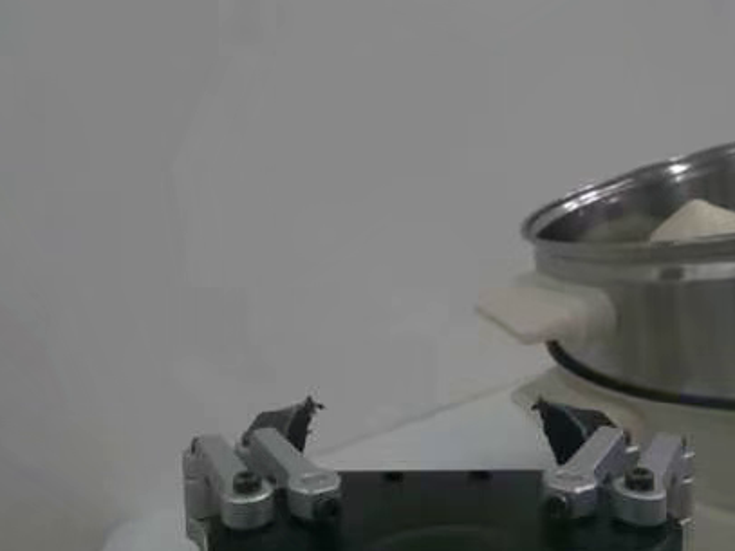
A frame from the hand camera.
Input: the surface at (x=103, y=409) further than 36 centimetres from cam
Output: yep
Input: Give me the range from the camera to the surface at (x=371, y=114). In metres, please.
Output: 0.599
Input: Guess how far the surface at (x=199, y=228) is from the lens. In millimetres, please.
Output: 589
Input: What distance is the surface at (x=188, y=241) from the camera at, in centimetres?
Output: 58.9
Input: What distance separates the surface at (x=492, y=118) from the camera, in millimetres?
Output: 621
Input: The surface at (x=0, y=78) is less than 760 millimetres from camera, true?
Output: yep
